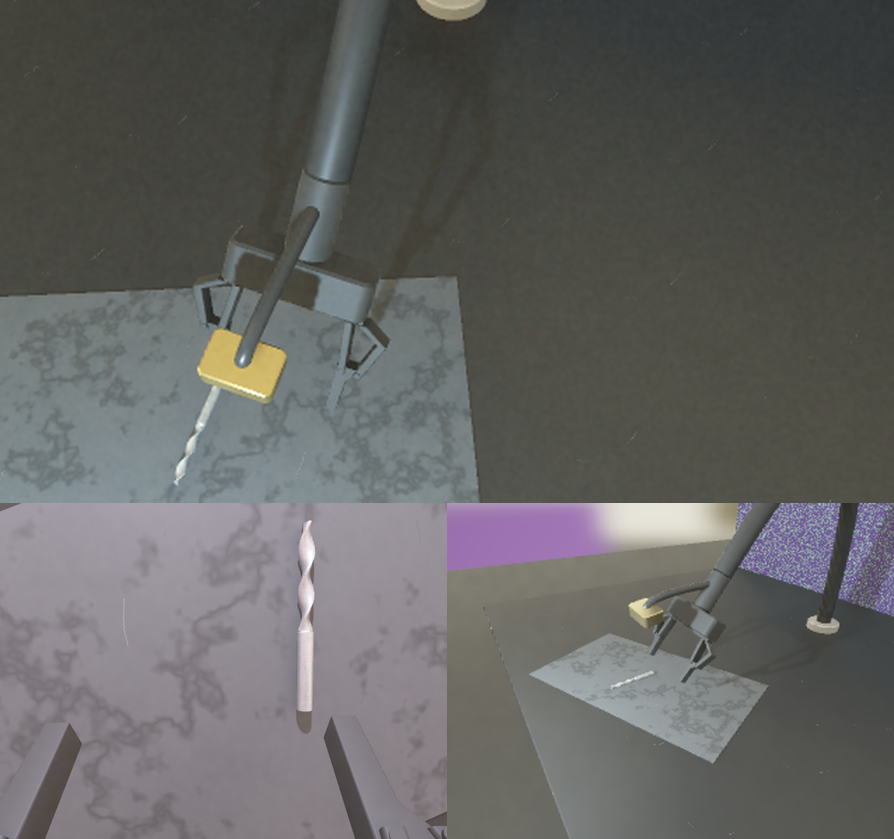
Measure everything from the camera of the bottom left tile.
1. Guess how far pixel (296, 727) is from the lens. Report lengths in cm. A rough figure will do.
18 centimeters
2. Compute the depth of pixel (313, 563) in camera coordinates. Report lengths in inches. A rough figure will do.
7 inches
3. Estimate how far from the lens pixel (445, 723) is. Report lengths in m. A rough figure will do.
0.19 meters
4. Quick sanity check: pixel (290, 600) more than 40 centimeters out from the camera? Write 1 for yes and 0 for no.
0
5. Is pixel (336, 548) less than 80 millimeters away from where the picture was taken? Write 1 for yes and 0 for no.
0
